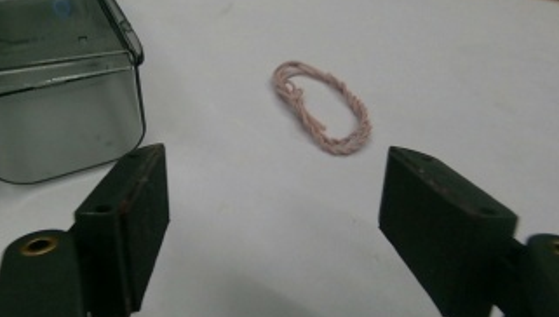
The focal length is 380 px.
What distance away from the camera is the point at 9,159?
14.6 cm

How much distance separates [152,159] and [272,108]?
4.43 inches

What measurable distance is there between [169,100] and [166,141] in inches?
1.24

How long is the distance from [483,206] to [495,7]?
321 mm

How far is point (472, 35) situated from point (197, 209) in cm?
24.9

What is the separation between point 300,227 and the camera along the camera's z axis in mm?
146

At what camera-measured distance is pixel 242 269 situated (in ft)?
0.424

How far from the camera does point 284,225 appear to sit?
0.476ft

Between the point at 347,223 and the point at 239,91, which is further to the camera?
the point at 239,91

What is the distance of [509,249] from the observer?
74 mm

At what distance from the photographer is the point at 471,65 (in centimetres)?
25.5

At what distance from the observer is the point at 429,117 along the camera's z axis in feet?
0.682

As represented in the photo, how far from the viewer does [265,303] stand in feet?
0.400

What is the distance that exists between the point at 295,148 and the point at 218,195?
0.149ft

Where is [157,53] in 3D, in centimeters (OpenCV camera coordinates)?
(-7.4, -6.4, 22.2)

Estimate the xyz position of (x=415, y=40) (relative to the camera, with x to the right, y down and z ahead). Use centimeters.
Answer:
(9.3, -8.1, 27.1)

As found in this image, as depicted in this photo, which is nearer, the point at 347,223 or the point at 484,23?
the point at 347,223

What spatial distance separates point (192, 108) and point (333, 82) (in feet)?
0.268

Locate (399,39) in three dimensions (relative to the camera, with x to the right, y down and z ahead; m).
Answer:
(0.082, -0.083, 0.271)

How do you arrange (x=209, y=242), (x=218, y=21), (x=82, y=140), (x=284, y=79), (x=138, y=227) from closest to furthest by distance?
(x=138, y=227)
(x=209, y=242)
(x=82, y=140)
(x=284, y=79)
(x=218, y=21)

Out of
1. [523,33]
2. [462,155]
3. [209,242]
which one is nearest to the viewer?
[209,242]

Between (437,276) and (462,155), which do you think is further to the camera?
(462,155)

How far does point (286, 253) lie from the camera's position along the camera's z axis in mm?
137
